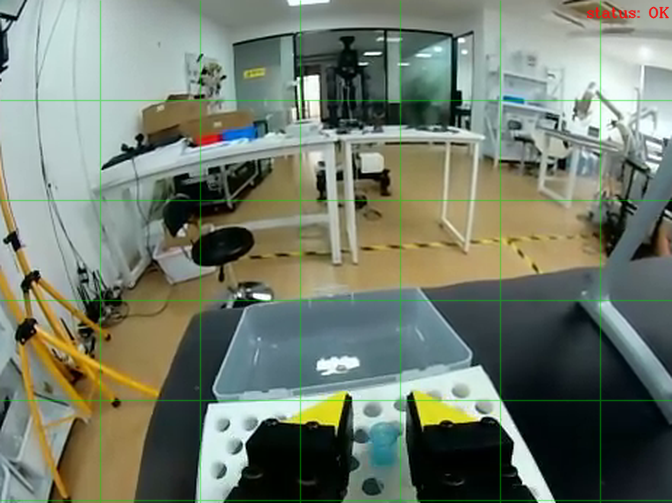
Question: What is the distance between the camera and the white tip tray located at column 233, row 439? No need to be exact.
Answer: roughly 0.1m

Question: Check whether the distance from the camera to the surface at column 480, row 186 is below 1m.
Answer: no

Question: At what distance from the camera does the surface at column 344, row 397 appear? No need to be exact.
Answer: roughly 0.1m

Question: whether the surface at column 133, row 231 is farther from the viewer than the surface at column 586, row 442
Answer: yes

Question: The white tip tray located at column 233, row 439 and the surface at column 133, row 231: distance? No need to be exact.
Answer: roughly 2.6m

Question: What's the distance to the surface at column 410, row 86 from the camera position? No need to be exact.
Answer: roughly 4.9m

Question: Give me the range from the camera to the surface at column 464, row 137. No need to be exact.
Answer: roughly 1.4m

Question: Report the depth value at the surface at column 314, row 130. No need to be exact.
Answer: roughly 1.5m

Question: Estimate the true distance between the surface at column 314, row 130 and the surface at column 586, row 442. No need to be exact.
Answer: roughly 1.6m

